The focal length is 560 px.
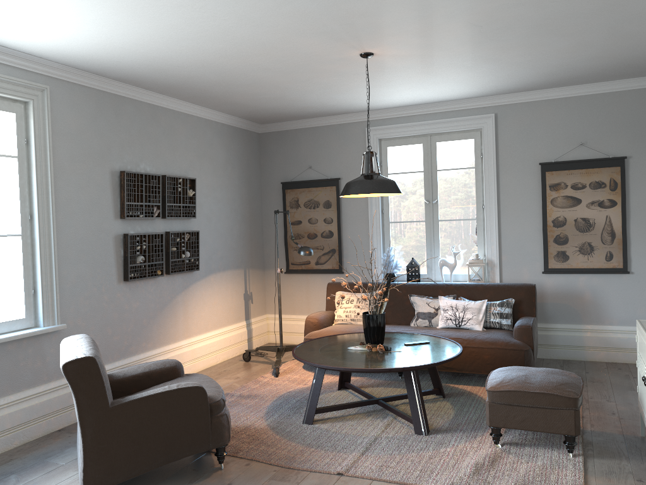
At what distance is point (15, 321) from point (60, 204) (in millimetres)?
924

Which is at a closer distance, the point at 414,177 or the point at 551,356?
the point at 551,356

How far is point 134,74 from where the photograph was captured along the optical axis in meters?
4.57

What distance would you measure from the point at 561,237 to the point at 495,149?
1.12 meters

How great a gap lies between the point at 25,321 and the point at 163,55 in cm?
217

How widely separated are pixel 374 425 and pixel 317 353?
65 cm

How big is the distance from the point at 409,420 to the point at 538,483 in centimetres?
105

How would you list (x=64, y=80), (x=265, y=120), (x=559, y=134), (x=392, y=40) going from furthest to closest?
1. (x=265, y=120)
2. (x=559, y=134)
3. (x=64, y=80)
4. (x=392, y=40)

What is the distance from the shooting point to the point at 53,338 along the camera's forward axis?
4201 mm

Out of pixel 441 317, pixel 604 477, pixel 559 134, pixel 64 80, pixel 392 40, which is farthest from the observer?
pixel 559 134

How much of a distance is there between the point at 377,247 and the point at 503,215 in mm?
1435

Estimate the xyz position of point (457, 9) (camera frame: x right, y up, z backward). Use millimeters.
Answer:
(824, 1407, -3440)

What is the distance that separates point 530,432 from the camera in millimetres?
3730

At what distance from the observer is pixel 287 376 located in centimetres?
533

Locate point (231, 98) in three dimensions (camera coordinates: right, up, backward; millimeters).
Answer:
(-906, 1387, -5523)

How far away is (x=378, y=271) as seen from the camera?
21.3ft

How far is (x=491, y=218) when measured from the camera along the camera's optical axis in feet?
19.5

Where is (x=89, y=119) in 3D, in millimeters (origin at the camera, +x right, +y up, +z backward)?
(-1906, 974, -4575)

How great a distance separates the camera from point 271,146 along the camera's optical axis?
23.0ft

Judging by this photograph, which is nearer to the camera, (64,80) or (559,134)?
(64,80)

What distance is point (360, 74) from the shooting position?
4.82 metres

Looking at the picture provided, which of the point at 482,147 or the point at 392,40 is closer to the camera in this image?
the point at 392,40

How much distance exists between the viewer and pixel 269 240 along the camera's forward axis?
707 centimetres
